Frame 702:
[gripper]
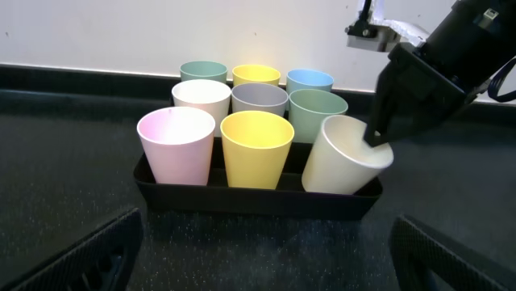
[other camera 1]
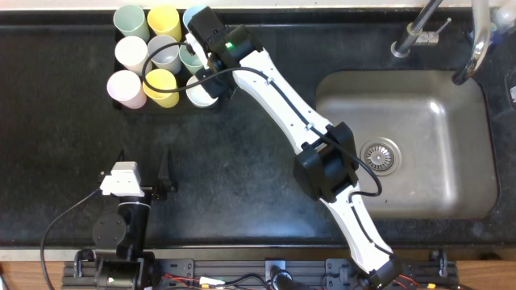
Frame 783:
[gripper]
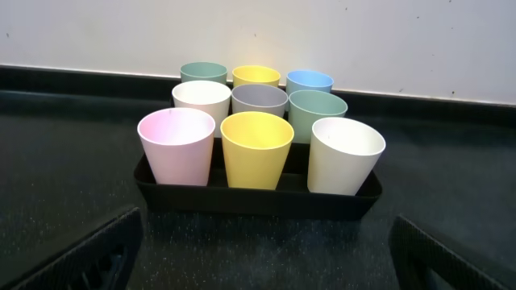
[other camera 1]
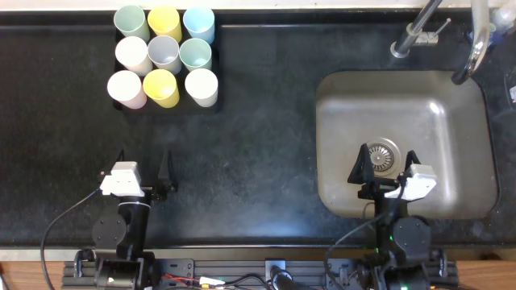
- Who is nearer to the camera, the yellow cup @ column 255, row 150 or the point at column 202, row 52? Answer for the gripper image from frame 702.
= yellow cup @ column 255, row 150
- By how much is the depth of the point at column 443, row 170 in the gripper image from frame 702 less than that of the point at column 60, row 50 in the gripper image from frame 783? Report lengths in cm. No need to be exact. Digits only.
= 12
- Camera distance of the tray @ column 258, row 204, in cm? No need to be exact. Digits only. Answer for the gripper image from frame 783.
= 28
